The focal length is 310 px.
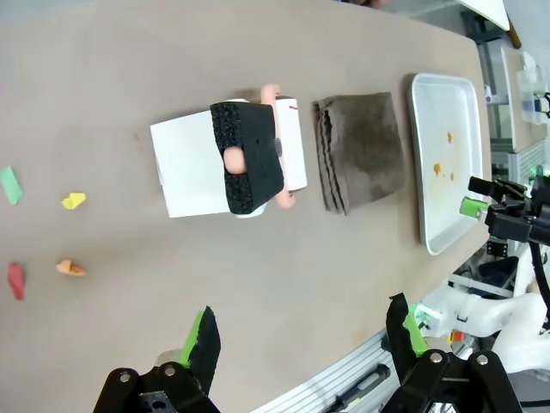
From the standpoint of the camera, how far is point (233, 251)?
0.378 m

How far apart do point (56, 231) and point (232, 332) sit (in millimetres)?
255

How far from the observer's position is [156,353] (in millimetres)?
342

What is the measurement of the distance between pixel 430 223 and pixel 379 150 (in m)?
0.242

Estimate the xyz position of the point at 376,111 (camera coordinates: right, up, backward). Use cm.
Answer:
(15.1, 17.5, -45.2)

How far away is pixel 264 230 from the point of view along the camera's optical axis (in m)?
0.396

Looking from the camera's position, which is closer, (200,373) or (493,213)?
(200,373)

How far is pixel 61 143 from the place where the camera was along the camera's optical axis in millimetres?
252

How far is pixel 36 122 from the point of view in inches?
9.14

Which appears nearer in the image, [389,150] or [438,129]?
[389,150]

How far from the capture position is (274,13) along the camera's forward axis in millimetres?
349

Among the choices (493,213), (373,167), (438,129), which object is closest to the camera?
(493,213)

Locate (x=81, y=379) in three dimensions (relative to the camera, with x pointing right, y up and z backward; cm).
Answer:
(-24.6, -19.2, -29.2)

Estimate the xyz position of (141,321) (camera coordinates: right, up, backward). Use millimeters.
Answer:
(-164, -115, -327)

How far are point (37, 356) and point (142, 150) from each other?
0.275 m

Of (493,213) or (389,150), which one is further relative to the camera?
(389,150)

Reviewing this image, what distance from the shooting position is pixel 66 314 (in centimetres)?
27.8

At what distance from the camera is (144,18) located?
268mm

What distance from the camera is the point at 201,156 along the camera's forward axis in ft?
0.958

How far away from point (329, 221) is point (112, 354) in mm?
346

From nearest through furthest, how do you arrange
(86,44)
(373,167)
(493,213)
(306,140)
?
(86,44) → (493,213) → (306,140) → (373,167)

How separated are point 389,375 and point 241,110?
2.953 ft

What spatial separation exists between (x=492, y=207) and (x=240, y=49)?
36.5 cm
